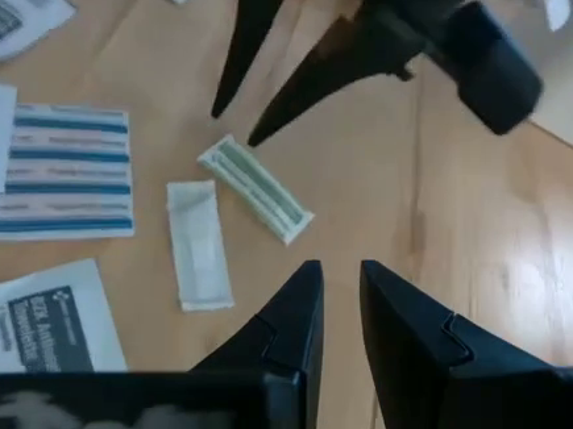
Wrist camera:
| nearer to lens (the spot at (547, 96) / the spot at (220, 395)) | The spot at (220, 395). |
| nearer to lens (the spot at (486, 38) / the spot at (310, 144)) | The spot at (486, 38). |
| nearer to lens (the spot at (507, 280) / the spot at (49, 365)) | The spot at (49, 365). |
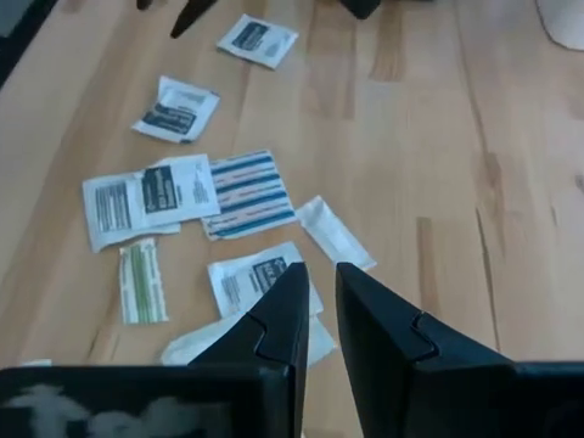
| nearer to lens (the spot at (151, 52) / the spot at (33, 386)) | The spot at (33, 386). |
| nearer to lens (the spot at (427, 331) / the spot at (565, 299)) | The spot at (427, 331). |
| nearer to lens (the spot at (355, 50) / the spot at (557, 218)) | The spot at (557, 218). |
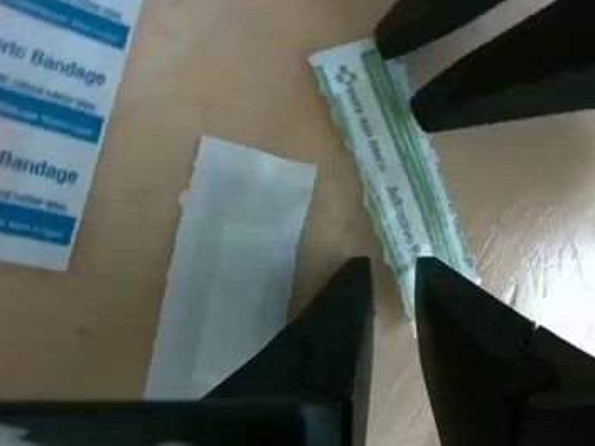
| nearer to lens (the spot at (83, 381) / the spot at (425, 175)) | The spot at (83, 381). |
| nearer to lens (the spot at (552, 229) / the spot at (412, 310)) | The spot at (412, 310). |
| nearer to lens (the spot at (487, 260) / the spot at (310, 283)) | The spot at (310, 283). |
